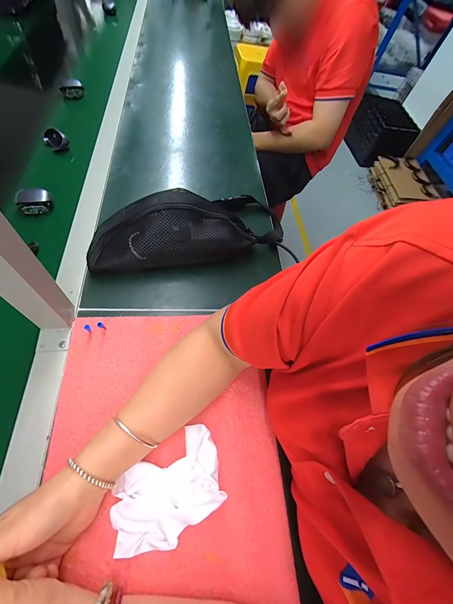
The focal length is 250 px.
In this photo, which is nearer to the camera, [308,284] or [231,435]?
[308,284]

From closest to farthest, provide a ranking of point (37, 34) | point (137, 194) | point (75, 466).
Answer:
point (75, 466) → point (137, 194) → point (37, 34)

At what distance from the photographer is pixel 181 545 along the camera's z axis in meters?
0.268

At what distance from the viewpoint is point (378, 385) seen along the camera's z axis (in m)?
0.159

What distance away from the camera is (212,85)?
0.770m

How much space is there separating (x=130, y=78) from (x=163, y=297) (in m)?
0.676

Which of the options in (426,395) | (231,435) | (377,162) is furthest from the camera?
(377,162)

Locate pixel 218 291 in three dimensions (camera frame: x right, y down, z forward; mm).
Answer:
(-15, -18, 442)

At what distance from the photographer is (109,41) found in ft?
4.302

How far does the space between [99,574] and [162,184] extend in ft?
1.983

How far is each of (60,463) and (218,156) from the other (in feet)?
2.169

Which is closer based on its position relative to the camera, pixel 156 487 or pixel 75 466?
pixel 75 466

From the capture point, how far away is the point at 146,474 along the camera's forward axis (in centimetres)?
28.6

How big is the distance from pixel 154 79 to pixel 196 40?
2.040ft

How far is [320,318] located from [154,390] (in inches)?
7.89

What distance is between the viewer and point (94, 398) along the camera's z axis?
32.2 centimetres

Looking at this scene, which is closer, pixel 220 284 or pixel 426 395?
pixel 426 395

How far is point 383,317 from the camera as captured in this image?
0.158 m

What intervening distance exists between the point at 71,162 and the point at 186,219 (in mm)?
373

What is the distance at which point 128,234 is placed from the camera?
40.7 centimetres

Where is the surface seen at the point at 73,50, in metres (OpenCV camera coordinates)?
(-0.776, -1.279, 1.281)

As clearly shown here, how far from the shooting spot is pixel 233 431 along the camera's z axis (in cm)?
33.1

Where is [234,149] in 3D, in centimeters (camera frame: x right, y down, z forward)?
(2.1, -37.4, 61.8)
